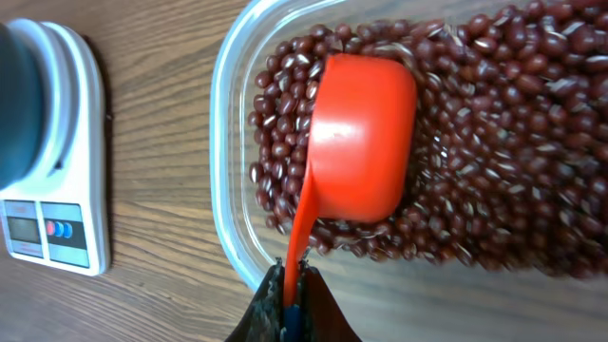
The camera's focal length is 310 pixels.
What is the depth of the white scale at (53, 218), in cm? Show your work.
True size: about 21.3 cm
Edges: (47, 23), (55, 267)
Size in the image = sqrt((55 - 47)^2 + (267 - 23)^2) = 244 px
Depth = focal length * true size / size in the image = 310 * 21.3 / 244 = 27.1 cm
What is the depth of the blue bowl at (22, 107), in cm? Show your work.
True size: about 10.4 cm
Edges: (21, 43), (21, 178)
Size in the image = 178 - 43 = 135 px
Depth = focal length * true size / size in the image = 310 * 10.4 / 135 = 23.9 cm
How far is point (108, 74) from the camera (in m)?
0.269
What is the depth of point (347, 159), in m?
0.100
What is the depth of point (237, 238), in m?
0.113
